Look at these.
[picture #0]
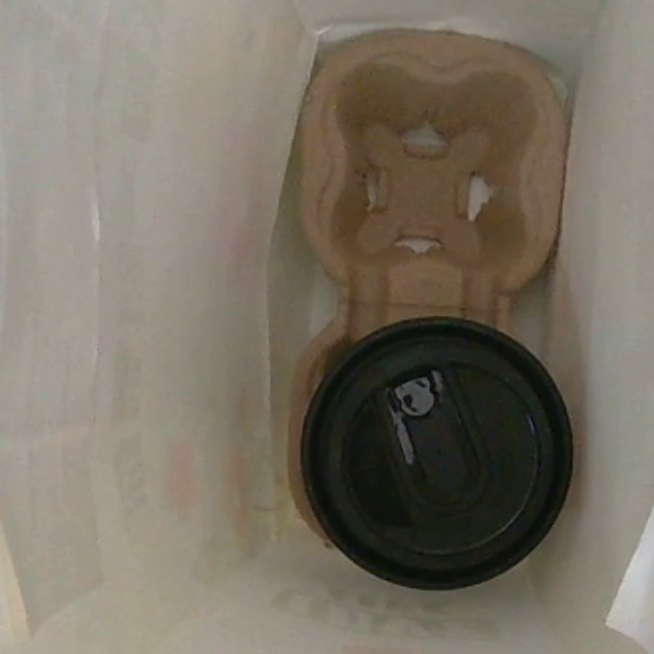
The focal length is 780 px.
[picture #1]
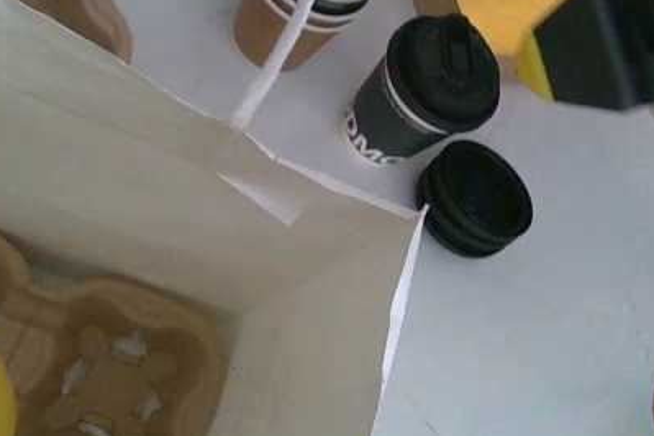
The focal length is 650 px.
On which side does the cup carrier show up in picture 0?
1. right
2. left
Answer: 1
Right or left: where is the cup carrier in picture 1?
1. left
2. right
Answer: 1
